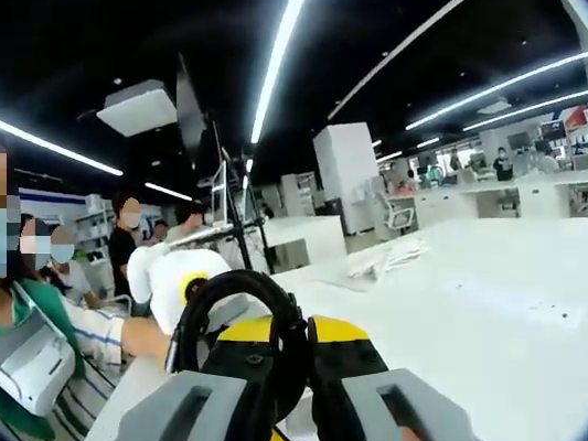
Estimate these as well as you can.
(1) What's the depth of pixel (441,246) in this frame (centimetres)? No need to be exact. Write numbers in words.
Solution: Fifty-eight centimetres
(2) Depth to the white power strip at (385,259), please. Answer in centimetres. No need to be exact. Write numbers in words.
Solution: Fifty centimetres
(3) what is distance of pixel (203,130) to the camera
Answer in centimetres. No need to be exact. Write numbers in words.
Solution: Seventy-three centimetres
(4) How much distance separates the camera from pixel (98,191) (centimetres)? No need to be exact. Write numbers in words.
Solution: Three hundred ninety-four centimetres
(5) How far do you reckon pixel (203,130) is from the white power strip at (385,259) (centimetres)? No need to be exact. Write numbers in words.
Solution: Seventy-one centimetres
